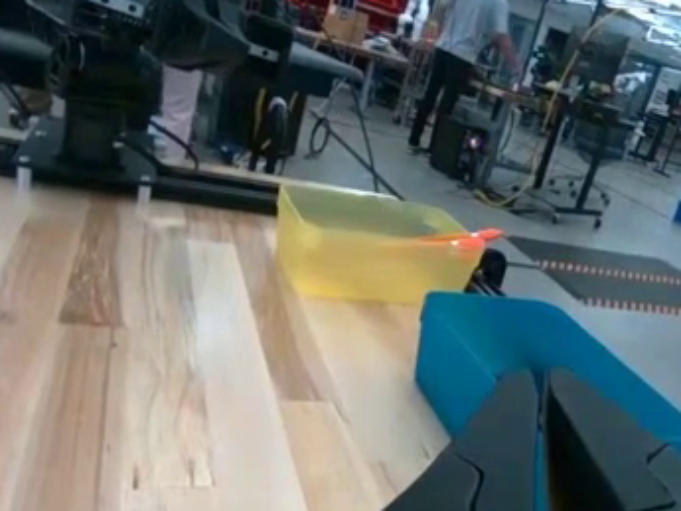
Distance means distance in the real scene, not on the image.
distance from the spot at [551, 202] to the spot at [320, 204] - 464 centimeters
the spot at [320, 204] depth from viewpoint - 68 centimeters
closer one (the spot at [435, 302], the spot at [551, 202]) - the spot at [435, 302]
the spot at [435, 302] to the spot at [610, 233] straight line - 473 centimeters
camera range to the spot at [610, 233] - 475 centimeters
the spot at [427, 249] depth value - 59 centimeters
